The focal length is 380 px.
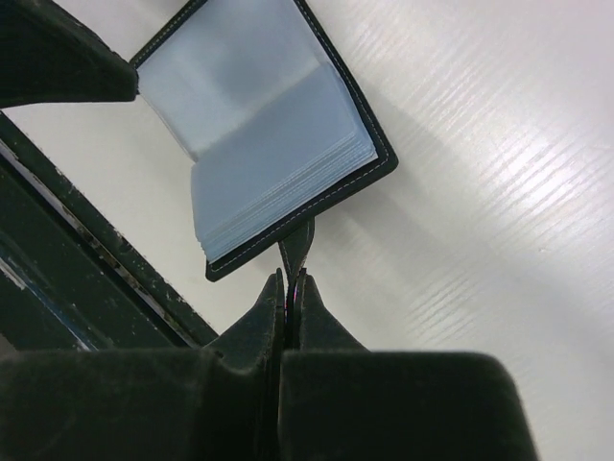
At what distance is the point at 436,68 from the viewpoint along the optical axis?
183 millimetres

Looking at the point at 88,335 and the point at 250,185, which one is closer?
the point at 250,185

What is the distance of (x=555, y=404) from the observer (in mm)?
211

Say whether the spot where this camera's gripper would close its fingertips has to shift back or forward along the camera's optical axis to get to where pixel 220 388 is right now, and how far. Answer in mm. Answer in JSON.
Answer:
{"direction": "back", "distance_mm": 107}

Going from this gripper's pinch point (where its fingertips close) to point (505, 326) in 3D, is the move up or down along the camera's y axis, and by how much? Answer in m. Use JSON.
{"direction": "down", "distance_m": 0.032}

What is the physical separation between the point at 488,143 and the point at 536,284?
0.079 meters

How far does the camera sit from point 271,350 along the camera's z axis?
0.077 m

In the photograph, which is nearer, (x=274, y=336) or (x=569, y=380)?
(x=274, y=336)

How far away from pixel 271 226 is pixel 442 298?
11.0 centimetres

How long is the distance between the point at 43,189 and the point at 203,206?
0.545 feet

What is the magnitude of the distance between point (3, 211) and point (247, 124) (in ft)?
0.709

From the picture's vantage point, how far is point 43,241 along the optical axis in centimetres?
27.8

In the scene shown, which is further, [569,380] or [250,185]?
[569,380]

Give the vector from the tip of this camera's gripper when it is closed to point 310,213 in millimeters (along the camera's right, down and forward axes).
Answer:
(6, -28, 9)

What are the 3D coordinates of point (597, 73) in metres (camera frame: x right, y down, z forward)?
(0.130, -0.072, 0.168)

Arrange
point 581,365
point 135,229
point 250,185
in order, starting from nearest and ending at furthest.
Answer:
point 250,185, point 581,365, point 135,229

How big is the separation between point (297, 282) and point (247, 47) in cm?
13.3

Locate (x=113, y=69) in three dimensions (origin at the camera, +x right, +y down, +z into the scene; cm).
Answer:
(-5.9, -4.9, 11.3)

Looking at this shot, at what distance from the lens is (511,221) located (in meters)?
0.192

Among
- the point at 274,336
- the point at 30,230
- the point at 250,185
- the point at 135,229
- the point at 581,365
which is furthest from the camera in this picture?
the point at 30,230

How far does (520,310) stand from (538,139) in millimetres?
90

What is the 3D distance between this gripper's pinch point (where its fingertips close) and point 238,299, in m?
0.108

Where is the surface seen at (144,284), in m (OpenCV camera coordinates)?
(-0.120, 0.038, 0.273)

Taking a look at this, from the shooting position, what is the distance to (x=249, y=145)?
0.630 ft

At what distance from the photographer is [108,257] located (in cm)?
27.6

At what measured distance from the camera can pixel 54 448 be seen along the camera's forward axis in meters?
0.029

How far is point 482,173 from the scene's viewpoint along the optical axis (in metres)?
0.190
